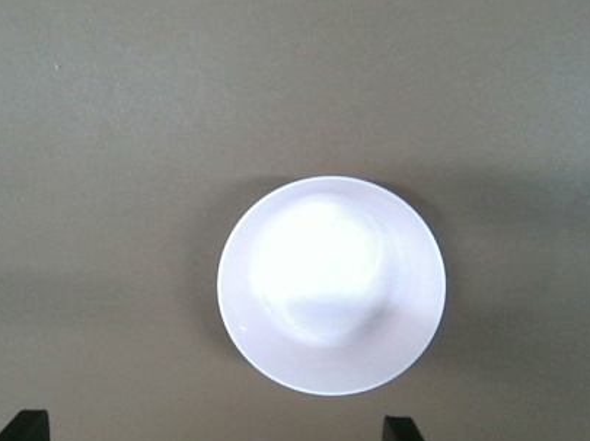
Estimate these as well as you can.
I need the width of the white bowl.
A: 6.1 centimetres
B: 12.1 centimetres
B
